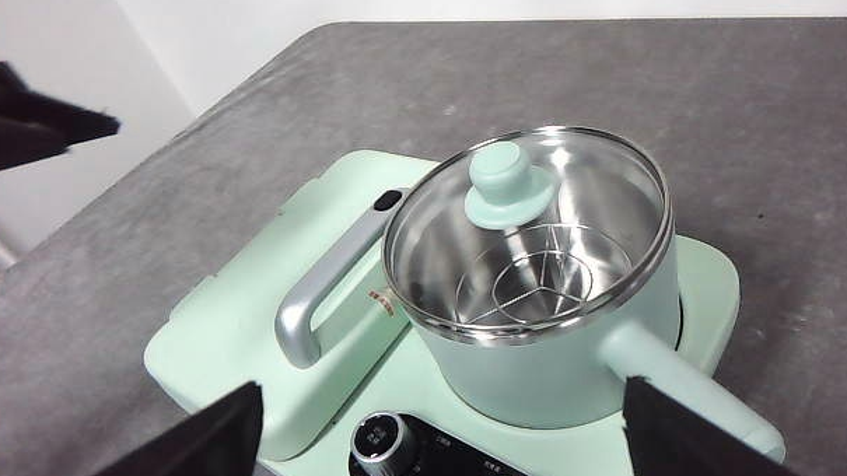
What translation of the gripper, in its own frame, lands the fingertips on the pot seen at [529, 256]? right: 50 mm, down: 65 mm and forward: 236 mm
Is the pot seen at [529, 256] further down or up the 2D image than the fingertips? up
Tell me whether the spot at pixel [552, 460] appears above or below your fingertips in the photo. below
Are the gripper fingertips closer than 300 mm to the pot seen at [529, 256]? yes
